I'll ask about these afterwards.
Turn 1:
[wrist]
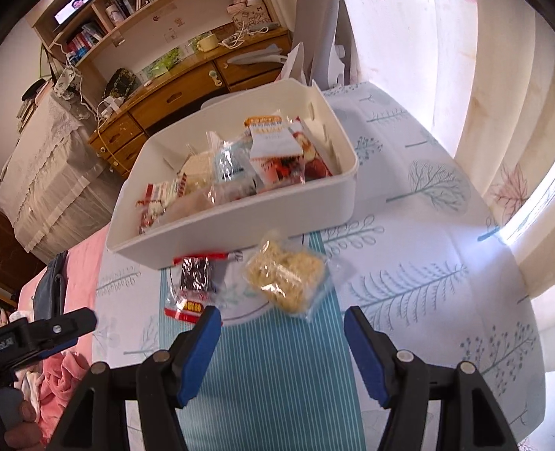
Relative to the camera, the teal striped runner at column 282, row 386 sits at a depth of 0.186 metres.
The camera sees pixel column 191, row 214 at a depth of 0.235 metres.
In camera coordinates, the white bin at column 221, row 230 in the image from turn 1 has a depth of 0.234 metres.
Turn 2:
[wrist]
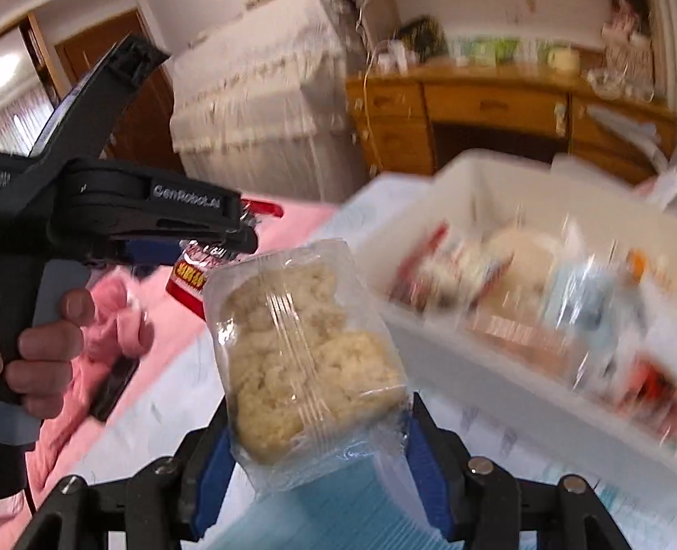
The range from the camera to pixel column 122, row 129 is 2.489 metres.
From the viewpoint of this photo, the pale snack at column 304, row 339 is 0.112 metres away.
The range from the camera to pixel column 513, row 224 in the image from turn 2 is 0.361 metres.
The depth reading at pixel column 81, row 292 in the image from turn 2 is 0.122 metres.
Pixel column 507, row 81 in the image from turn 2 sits 0.807 metres from the camera.
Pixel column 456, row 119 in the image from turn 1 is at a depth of 0.218 metres.
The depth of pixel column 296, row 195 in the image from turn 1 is 0.196 metres.
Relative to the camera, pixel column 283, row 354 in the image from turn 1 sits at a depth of 0.204 metres.
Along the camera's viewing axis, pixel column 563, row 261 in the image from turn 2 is 0.245 metres out.
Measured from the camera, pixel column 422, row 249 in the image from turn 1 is 0.214 metres away.
